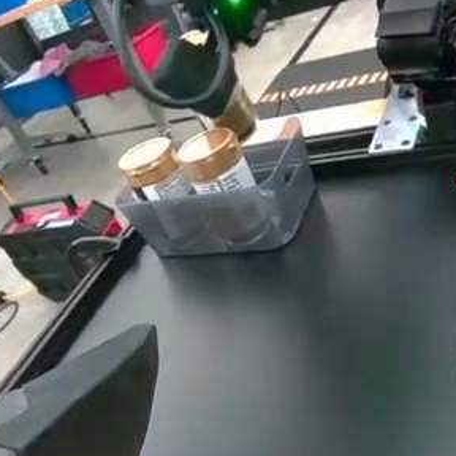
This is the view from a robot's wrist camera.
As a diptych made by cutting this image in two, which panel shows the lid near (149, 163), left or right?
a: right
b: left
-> b: left
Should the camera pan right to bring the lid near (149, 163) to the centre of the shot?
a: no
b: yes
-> a: no
